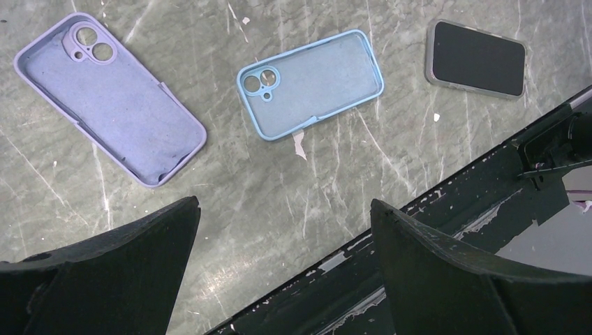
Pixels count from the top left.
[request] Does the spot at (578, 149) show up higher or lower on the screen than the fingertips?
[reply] higher
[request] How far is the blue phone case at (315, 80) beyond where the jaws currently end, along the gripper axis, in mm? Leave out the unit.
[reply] 190
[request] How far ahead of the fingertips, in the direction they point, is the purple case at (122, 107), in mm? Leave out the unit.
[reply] 128
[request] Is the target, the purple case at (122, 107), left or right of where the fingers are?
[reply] left
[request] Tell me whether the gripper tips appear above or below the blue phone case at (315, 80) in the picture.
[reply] below
